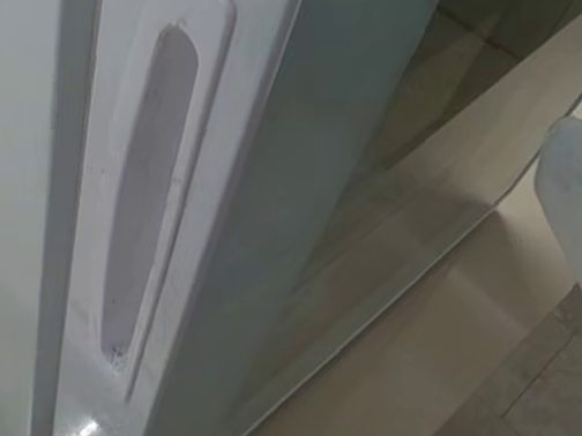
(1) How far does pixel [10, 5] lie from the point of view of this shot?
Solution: 6.3 in.
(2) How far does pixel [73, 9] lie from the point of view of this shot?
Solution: 5.8 in.
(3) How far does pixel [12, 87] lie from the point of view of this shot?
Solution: 6.9 in.
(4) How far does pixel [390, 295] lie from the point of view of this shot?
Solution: 18.6 in.
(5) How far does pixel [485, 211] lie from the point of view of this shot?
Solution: 21.8 in.
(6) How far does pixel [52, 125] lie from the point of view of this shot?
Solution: 6.8 in.
